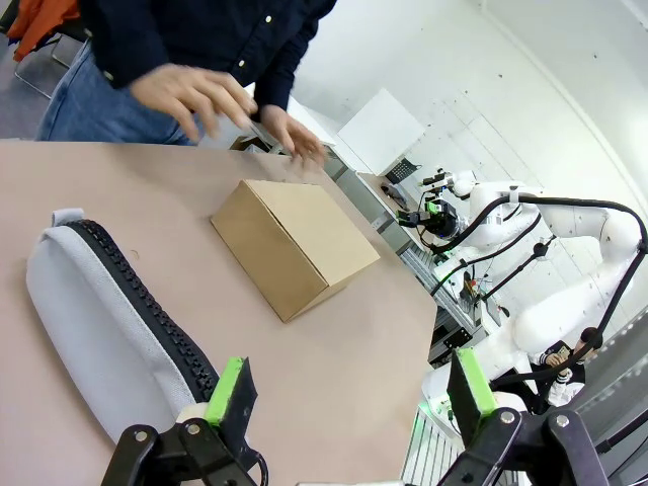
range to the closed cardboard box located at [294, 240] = 44.7 centimetres
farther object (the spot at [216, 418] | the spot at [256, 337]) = the spot at [256, 337]
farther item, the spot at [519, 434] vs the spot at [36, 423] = the spot at [36, 423]
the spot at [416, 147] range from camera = 314.0 centimetres
